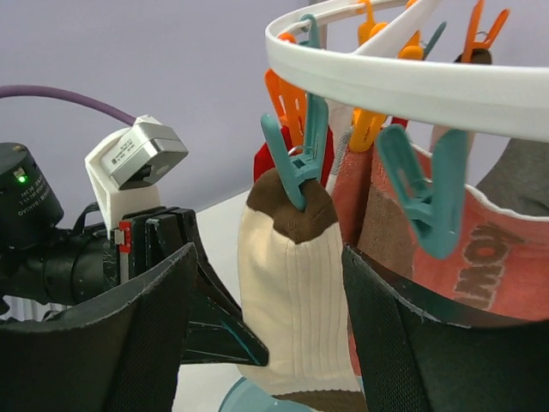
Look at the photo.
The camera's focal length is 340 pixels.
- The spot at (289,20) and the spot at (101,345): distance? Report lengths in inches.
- ~9.2 inches
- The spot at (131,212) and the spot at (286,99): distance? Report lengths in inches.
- ~4.9 inches
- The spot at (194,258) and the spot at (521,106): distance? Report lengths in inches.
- ~4.7 inches
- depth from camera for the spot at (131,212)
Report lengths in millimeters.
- ~217 millimeters
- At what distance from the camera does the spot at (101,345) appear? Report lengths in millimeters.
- ~65 millimeters
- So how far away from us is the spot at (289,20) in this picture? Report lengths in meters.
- ~0.233 meters
